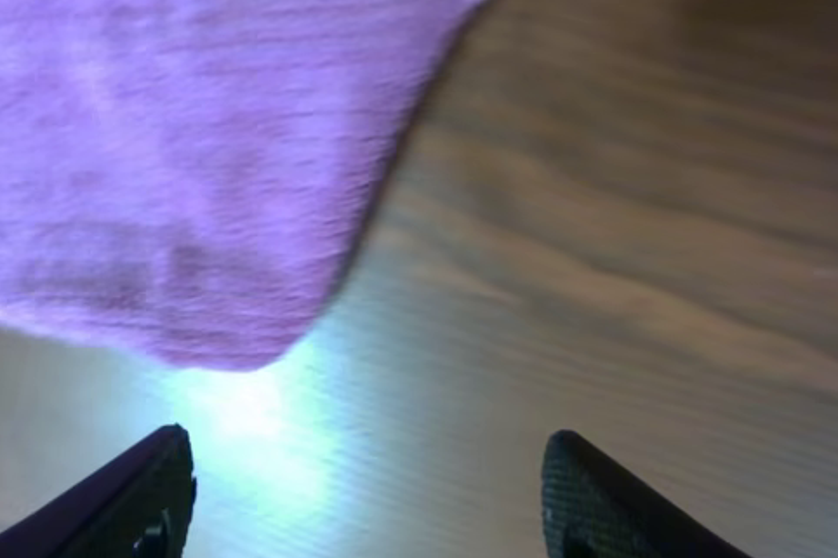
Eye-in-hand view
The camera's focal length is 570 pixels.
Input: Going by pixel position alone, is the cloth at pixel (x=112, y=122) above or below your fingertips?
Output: Above.
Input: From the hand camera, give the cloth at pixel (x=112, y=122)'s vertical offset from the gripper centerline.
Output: Up by 3.4 centimeters.
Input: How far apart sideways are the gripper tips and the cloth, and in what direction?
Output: Left by 9.4 centimeters.
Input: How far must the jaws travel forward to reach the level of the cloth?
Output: Approximately 13.8 centimeters.
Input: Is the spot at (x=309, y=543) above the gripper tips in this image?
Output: No.
